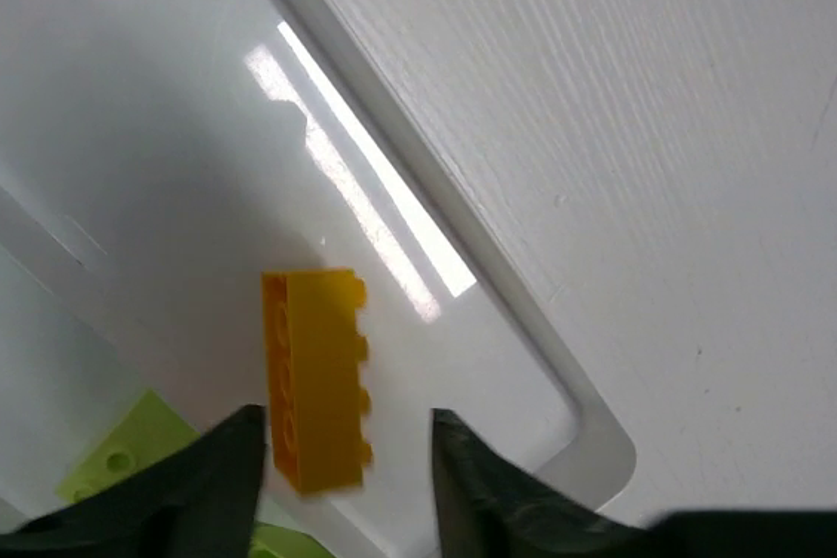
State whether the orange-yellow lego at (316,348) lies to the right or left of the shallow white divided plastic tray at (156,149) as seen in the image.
right
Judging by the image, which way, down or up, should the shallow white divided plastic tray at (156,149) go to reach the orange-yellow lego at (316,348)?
down
